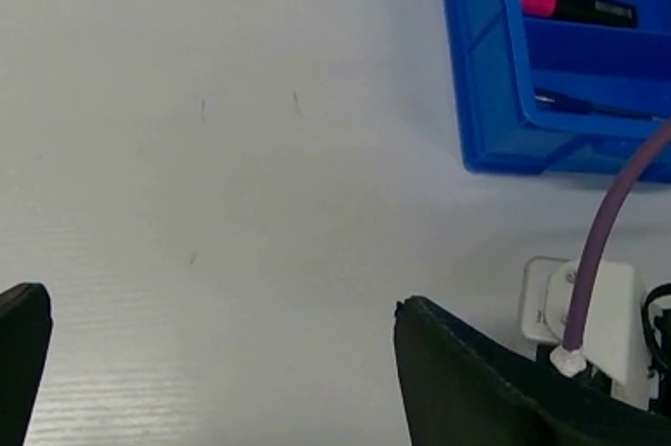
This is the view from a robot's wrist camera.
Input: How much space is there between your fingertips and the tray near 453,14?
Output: Around 16.6 inches
